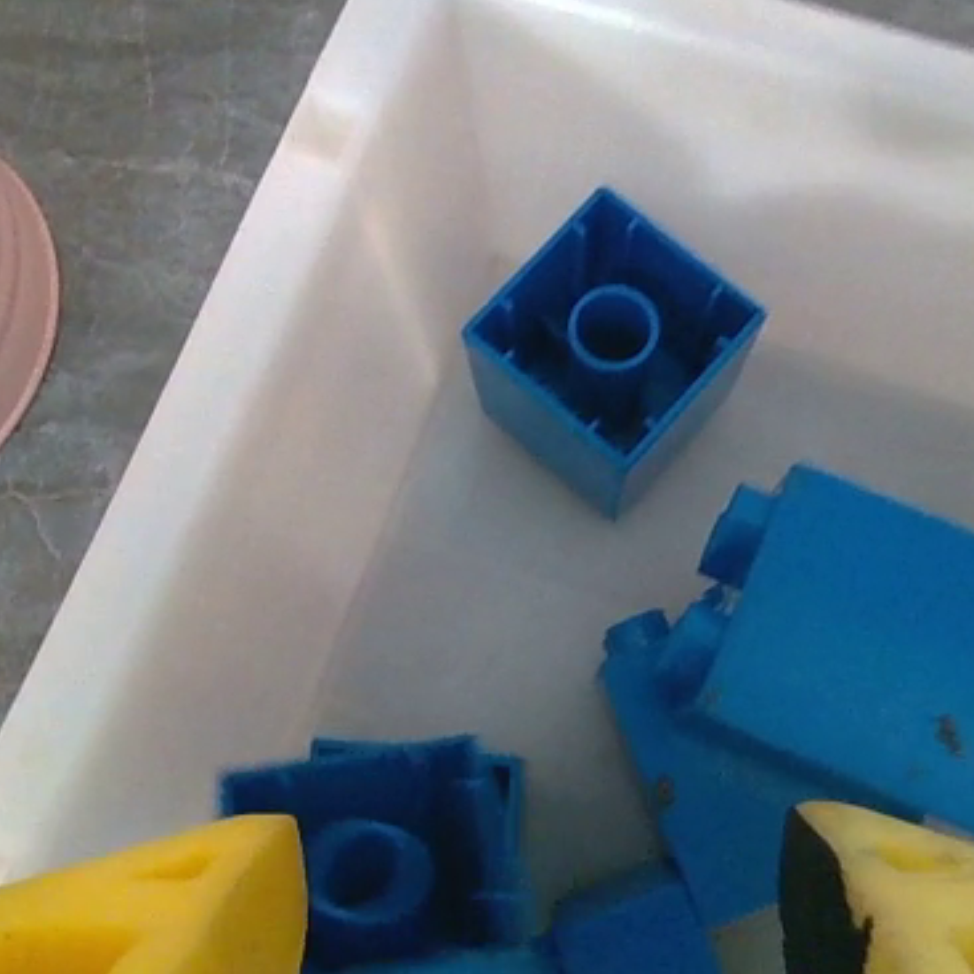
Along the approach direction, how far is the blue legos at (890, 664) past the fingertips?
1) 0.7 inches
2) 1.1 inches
2
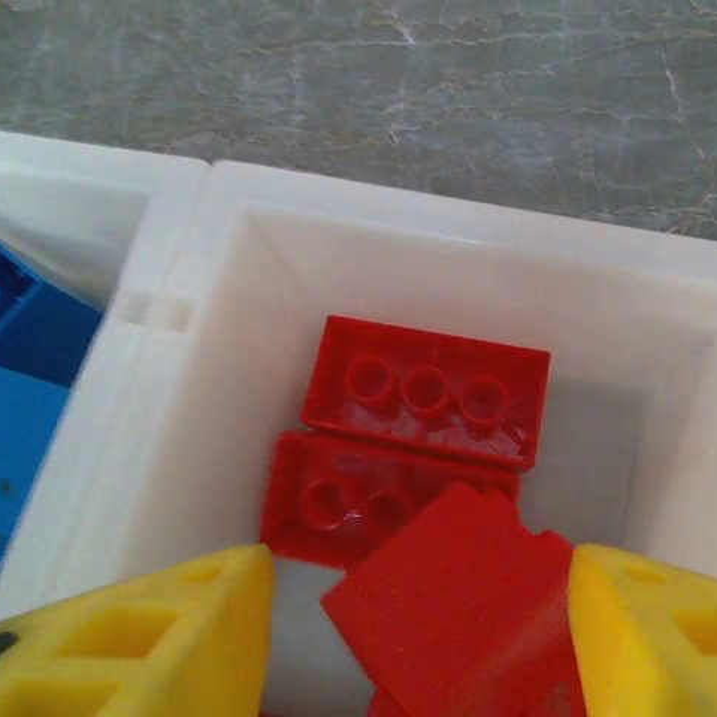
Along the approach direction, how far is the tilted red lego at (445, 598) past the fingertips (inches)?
0.4 inches
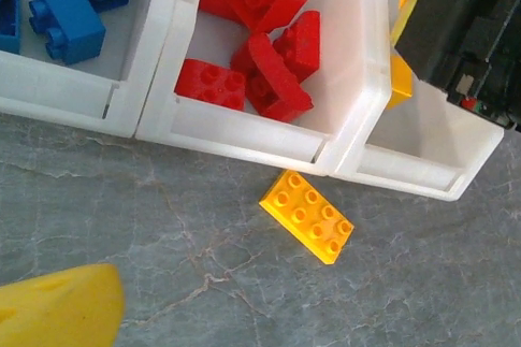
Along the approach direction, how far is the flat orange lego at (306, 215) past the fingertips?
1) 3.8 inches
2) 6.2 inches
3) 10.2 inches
2
